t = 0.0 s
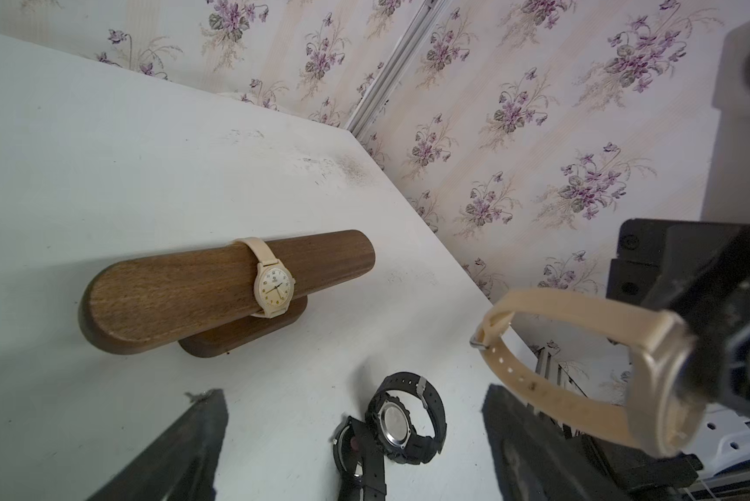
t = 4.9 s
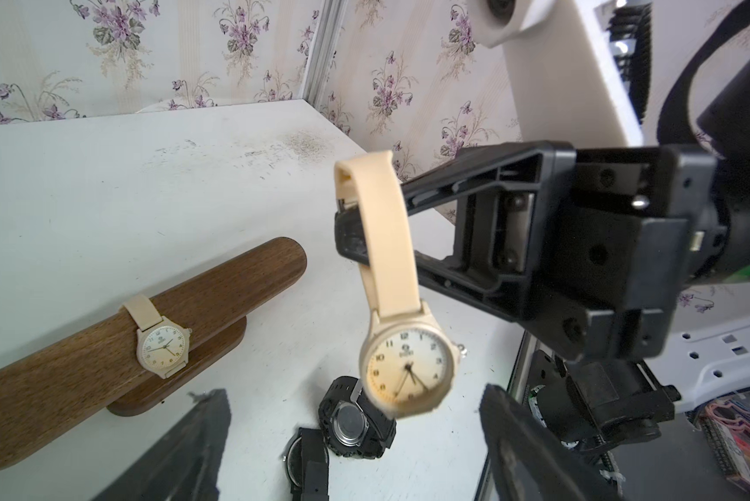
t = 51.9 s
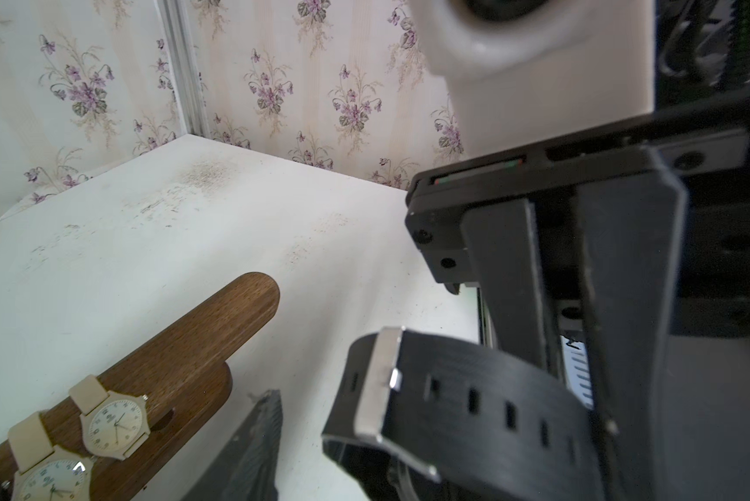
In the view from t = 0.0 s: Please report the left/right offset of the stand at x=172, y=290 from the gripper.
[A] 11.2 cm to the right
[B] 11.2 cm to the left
B

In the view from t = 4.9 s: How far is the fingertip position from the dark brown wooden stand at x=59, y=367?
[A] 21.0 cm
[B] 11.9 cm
A

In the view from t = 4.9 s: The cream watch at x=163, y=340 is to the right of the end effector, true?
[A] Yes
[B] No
B

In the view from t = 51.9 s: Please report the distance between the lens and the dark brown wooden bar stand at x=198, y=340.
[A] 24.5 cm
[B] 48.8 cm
A

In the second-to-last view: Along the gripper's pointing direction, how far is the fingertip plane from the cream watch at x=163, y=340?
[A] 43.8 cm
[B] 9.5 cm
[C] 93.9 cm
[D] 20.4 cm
B

